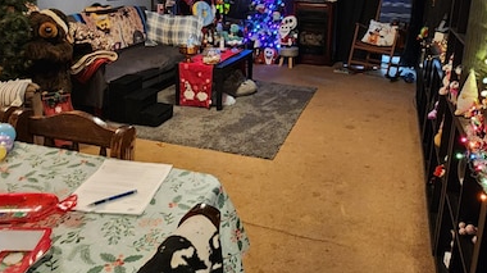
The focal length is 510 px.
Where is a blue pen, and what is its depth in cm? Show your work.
Pixel: (112, 198)
Endpoints: (87, 206), (136, 190)
Apparent size = sqrt((136 - 87)^2 + (206 - 190)^2) = 52 px
Actual size: about 13.9 cm
Distance from the camera = focal length * actual size / apparent size = 510 * 13.9 / 52 = 136.3 cm
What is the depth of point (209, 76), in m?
3.684
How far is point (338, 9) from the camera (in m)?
5.421
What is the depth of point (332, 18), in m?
5.341
